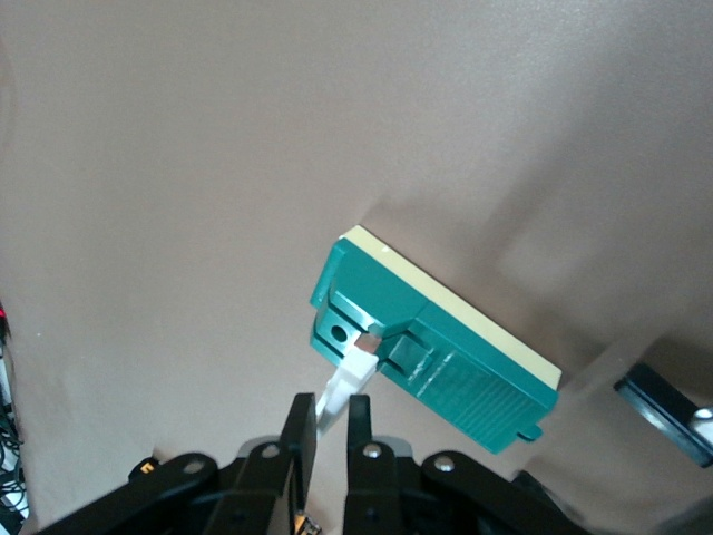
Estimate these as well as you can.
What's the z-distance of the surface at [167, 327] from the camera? 35.1 centimeters
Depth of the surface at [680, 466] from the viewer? 18.6 centimeters
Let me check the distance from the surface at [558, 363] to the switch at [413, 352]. 6.6 centimeters
